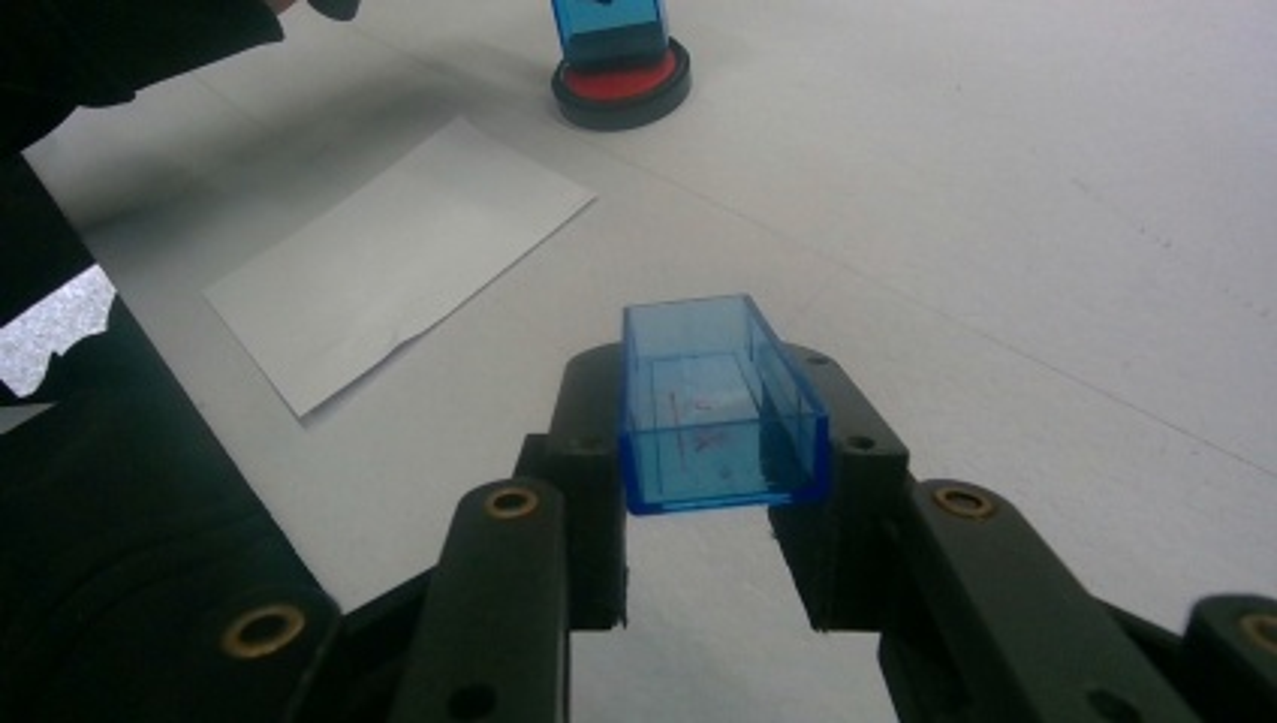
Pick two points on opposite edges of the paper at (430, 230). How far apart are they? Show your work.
Physical size ≈ 14.6 cm
Edges: (251, 355), (531, 161)
Size in pixels = sqrt((531 - 251)^2 + (355 - 161)^2) = 341 px
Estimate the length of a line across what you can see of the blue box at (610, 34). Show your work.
Physical size ≈ 4.8 cm
Edges: (561, 34), (667, 34)
Size in pixels = 667 - 561 = 106 px
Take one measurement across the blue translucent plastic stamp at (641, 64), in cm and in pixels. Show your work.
Physical size ≈ 6.1 cm
Edges: (561, 64), (688, 64)
Size in pixels = 688 - 561 = 127 px
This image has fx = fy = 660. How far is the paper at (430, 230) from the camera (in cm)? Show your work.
Depth = focal length * physical size / size in pixels = 660 * 14.6 / 341 = 28.3 cm
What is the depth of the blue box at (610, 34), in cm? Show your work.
Depth = focal length * physical size / size in pixels = 660 * 4.8 / 106 = 29.9 cm
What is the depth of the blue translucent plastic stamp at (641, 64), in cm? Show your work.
Depth = focal length * physical size / size in pixels = 660 * 6.1 / 127 = 31.7 cm
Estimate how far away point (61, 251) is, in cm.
120.3
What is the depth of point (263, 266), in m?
0.29
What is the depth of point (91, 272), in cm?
128.1
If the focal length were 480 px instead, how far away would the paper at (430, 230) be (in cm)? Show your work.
Depth = focal length * physical size / size in pixels = 480 * 14.6 / 341 = 20.6 cm
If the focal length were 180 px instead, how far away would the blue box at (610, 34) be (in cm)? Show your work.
Depth = focal length * physical size / size in pixels = 180 * 4.8 / 106 = 8.2 cm
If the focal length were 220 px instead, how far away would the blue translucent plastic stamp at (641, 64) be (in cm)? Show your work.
Depth = focal length * physical size / size in pixels = 220 * 6.1 / 127 = 10.6 cm
